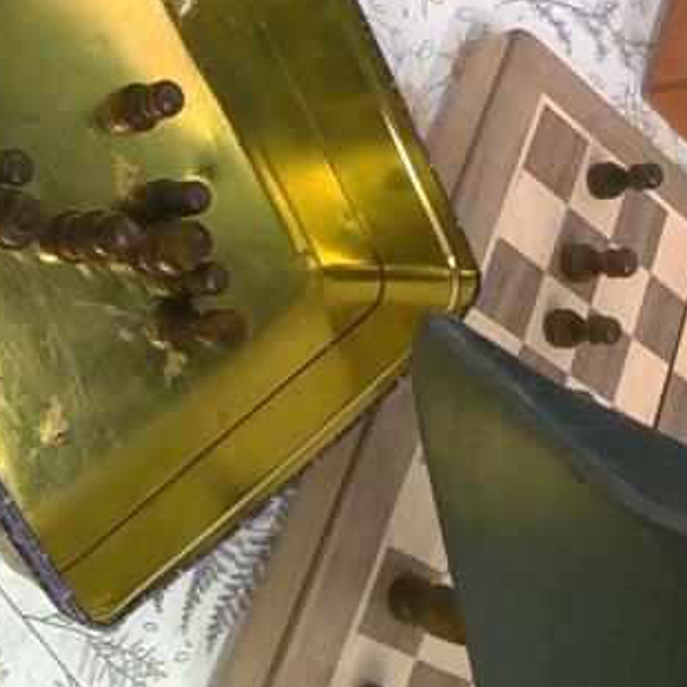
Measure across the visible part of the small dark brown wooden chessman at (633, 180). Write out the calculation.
True size: about 2.8 cm
Edge pixels: (588, 180), (661, 180)
Size in pixels = 661 - 588 = 73 px
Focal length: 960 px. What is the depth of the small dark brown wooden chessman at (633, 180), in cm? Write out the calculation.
Depth = focal length * true size / size in pixels = 960 * 2.8 / 73 = 36.8 cm
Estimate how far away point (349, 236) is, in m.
0.338
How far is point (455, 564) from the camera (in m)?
0.125
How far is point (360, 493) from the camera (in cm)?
32.3
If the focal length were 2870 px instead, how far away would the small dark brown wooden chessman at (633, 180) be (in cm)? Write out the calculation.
Depth = focal length * true size / size in pixels = 2870 * 2.8 / 73 = 110.1 cm
